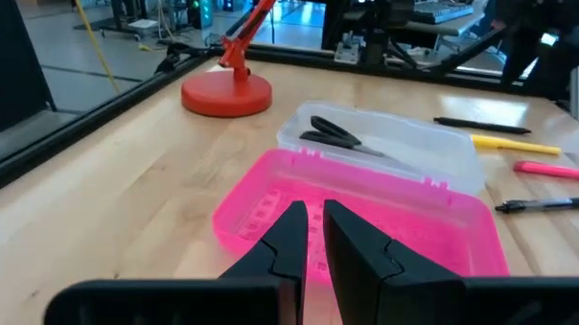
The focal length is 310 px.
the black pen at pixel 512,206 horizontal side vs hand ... right
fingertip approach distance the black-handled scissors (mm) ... 294
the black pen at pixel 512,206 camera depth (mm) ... 322
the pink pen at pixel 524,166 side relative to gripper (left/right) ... right
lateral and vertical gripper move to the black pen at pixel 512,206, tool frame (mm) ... 229 right, 105 down
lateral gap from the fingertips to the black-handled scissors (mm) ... 51 right
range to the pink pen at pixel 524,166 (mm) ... 387
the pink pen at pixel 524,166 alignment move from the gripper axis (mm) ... 293 right, 89 down
